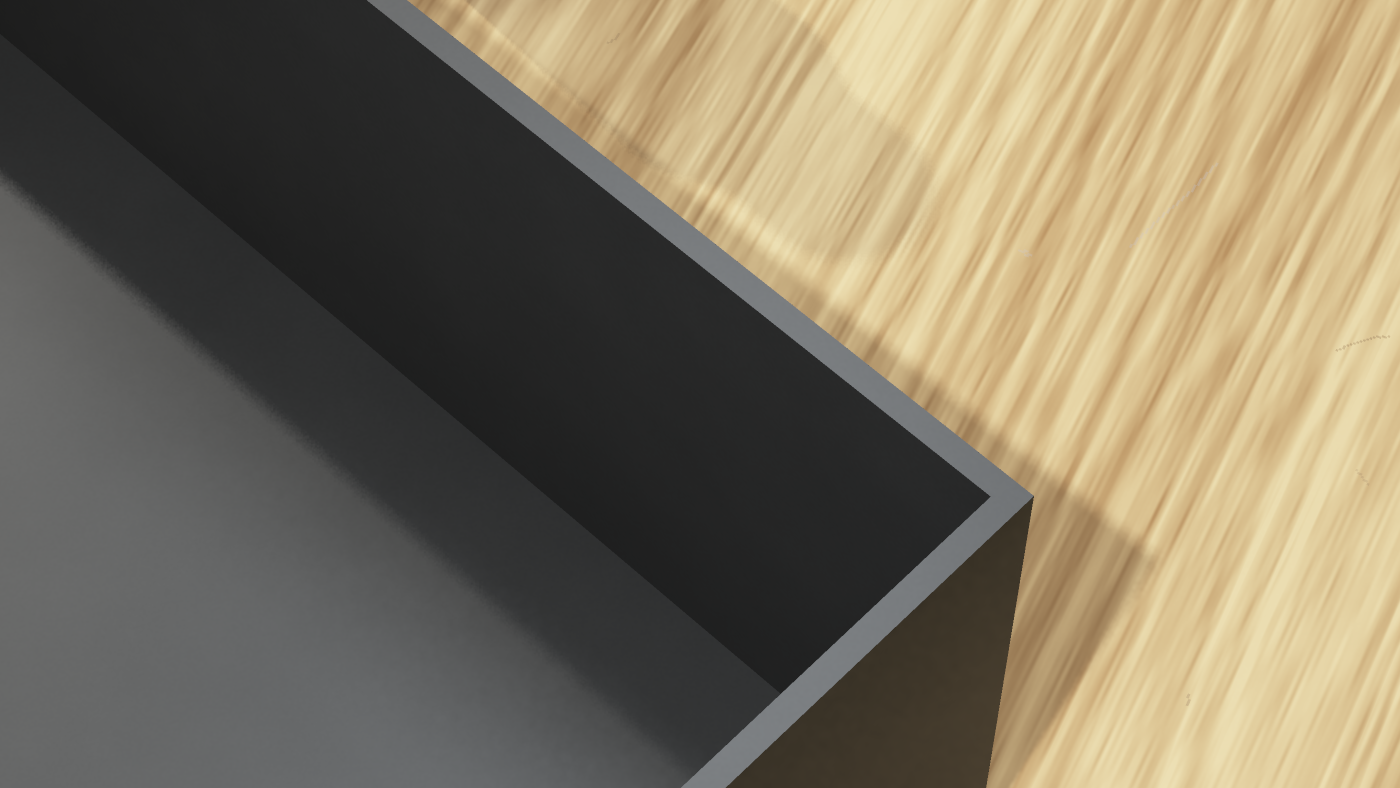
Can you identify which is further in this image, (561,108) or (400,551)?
(561,108)

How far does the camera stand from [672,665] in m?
0.667

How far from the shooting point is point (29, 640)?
669 millimetres

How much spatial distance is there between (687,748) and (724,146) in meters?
0.136

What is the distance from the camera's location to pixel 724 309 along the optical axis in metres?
0.576

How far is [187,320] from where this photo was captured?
706 mm

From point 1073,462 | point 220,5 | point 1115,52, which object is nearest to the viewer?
point 220,5

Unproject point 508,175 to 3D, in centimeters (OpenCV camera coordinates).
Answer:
(-3.2, -3.6, 60.4)

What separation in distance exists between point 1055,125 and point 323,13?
7.12 inches

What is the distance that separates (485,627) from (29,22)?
0.160m

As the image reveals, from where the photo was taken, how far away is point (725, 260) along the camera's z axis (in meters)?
0.573

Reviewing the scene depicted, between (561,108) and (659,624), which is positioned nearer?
(659,624)

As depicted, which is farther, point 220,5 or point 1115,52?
point 1115,52

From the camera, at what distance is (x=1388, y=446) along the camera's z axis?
0.696 m

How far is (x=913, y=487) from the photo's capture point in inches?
22.36

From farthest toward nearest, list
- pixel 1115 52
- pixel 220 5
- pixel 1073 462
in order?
pixel 1115 52 → pixel 1073 462 → pixel 220 5

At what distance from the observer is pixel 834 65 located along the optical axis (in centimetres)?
74.4

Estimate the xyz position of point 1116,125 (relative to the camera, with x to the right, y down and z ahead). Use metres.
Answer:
(0.084, -0.054, 0.736)

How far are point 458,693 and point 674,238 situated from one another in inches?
4.92

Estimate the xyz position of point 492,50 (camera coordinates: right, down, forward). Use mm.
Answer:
(-42, -70, 745)

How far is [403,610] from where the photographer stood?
0.673m

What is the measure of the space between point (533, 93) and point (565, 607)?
121 mm

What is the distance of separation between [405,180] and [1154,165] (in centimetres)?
17.1
